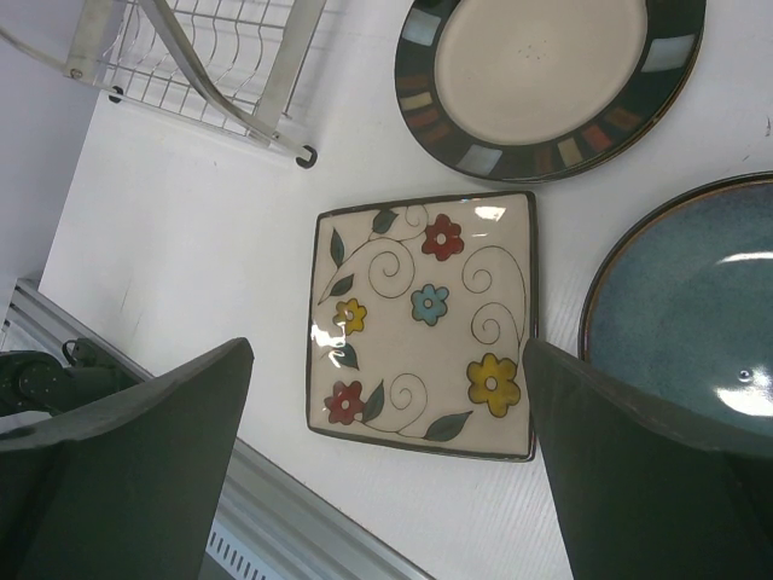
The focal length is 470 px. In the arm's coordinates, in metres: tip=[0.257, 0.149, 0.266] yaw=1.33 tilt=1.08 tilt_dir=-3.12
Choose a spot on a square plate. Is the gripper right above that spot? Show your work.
Square plate: pixel (423, 319)
Spot straight below the gripper: (530, 358)
Error right in the picture ~ -0.090 m
Error up in the picture ~ 0.035 m
Picture right, in the arm's axes = (cos(yaw), sin(yaw)) = (cos(1.33), sin(1.33)) = (0.238, 0.971)
Picture up, in the arm's axes = (-sin(yaw), cos(yaw)) = (-0.971, 0.238)
Move = error right * picture right + error up * picture up = -0.090 * (0.238, 0.971) + 0.035 * (-0.971, 0.238) = (-0.055, -0.079) m
Goal = tip + move = (0.257, 0.149) + (-0.055, -0.079) = (0.202, 0.070) m
Length of the move = sqrt((-0.055)**2 + (-0.079)**2) = 0.096 m
Lined up (within 0.02 m)? 0.096 >= 0.02, so no
